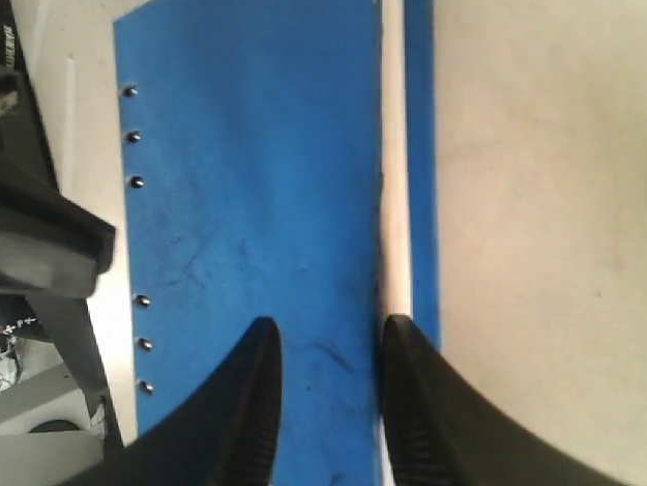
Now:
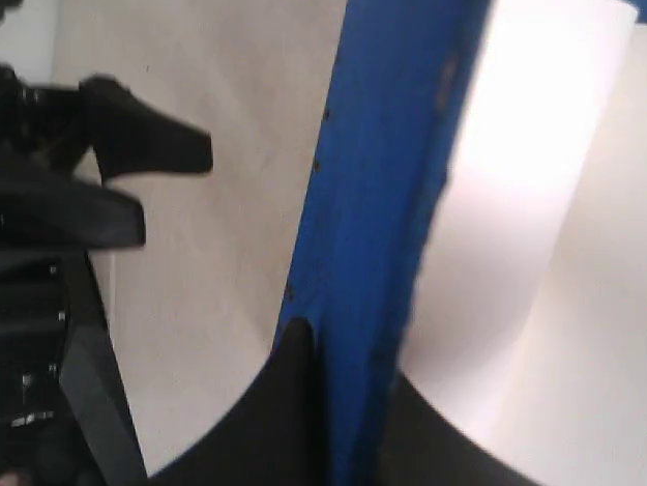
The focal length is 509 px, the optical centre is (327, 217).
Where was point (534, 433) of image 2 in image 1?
out of view
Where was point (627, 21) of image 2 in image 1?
out of view
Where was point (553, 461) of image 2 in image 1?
out of view
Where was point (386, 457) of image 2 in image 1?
on the gripper
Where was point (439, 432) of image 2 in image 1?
on the gripper
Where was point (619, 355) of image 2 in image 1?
out of view
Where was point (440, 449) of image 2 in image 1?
on the gripper
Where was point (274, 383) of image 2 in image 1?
on the gripper
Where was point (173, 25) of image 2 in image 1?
out of view
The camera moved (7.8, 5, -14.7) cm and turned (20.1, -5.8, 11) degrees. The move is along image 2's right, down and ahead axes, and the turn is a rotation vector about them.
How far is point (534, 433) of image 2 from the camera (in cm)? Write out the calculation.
Match in image 1: out of view, so can't triangulate
Depth by eye ≈ 14.3 cm
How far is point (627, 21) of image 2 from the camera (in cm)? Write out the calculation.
Match in image 1: out of view, so can't triangulate
Depth by eye ≈ 12.6 cm
